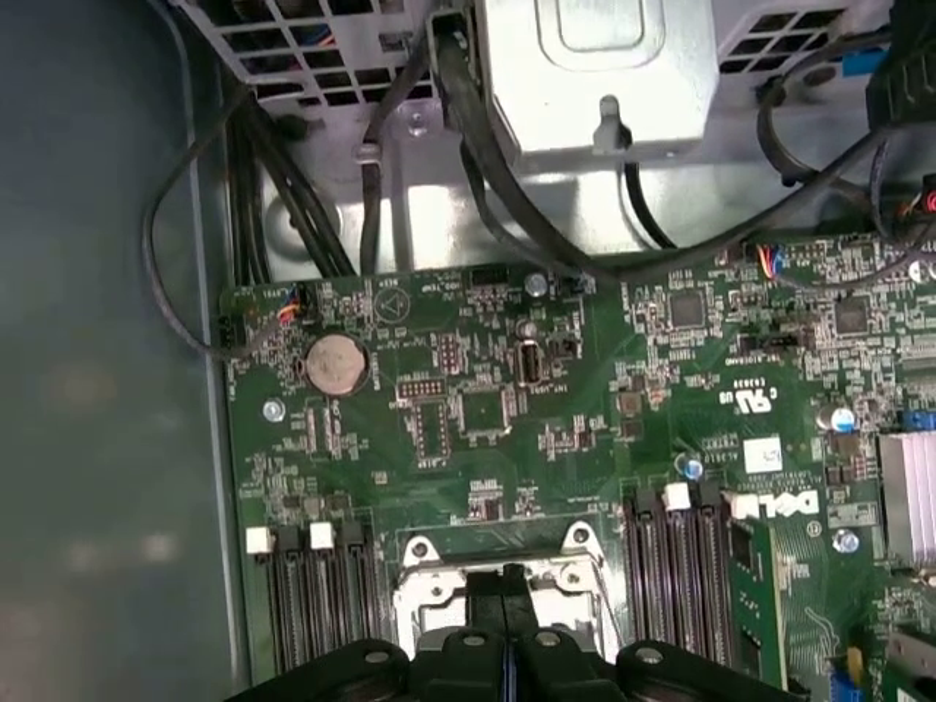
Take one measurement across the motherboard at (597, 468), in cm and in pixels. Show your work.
True size: about 23.4 cm
Edge pixels: (234, 468), (925, 468)
Size in pixels = 925 - 234 = 691 px
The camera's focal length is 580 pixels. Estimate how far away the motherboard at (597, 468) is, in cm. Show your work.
Depth = focal length * true size / size in pixels = 580 * 23.4 / 691 = 19.6 cm
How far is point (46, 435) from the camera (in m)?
0.118
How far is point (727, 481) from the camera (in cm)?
20.2
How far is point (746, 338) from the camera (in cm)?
20.2
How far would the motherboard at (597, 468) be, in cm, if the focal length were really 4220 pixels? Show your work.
Depth = focal length * true size / size in pixels = 4220 * 23.4 / 691 = 142.9 cm
